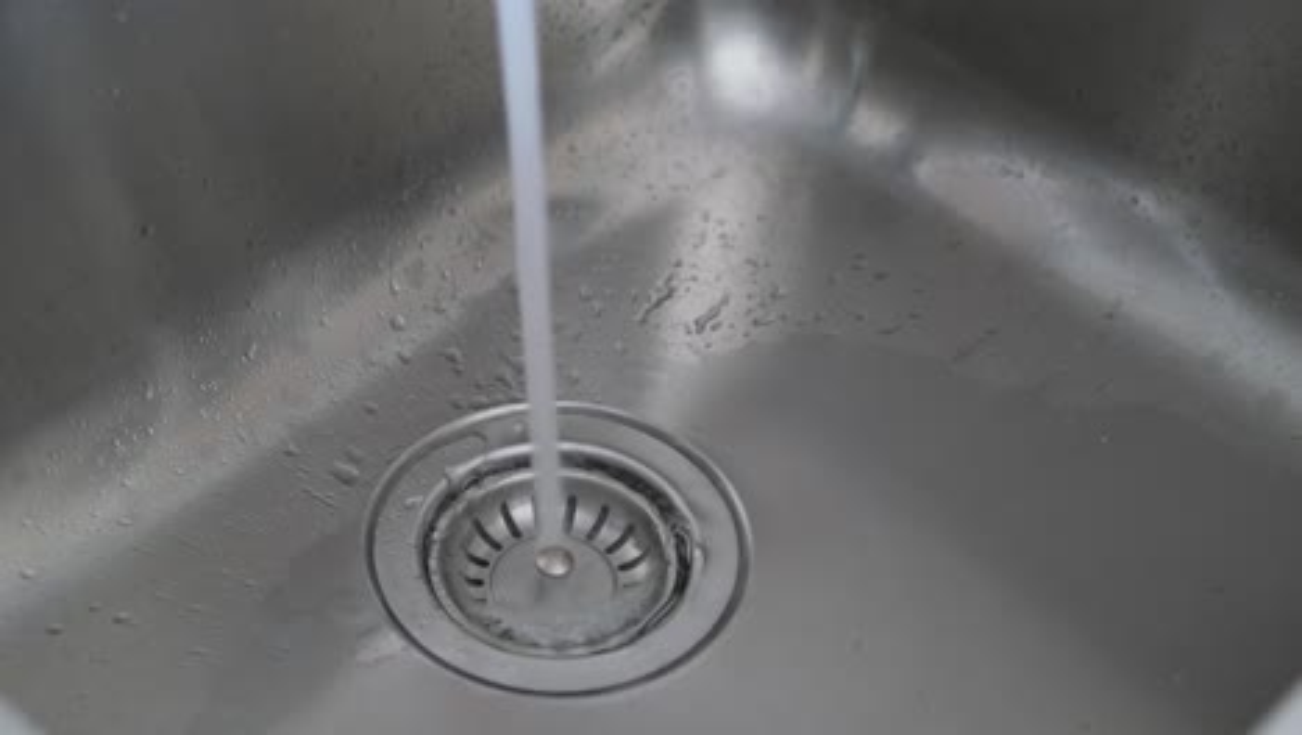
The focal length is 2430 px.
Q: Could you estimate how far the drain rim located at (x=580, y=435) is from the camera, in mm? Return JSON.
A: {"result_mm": 745}
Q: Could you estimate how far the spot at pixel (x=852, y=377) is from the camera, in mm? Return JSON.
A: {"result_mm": 764}
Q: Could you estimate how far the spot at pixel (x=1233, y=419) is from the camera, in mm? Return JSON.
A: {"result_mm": 762}
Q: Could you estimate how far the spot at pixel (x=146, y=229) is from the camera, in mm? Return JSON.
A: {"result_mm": 712}
